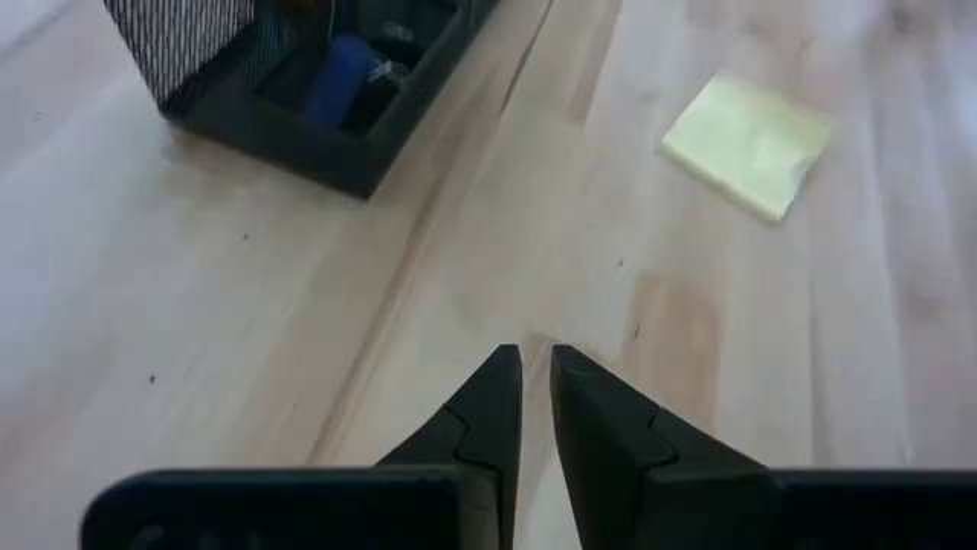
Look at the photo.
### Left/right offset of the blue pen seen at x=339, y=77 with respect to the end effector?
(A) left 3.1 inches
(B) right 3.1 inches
(A)

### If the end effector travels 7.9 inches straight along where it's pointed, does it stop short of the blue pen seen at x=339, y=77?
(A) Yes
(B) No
(B)

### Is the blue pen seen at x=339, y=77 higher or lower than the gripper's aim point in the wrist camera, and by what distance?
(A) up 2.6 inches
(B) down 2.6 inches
(A)

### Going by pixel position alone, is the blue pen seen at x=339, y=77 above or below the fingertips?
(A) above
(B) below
(A)

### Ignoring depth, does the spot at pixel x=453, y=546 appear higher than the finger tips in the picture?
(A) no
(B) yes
(A)

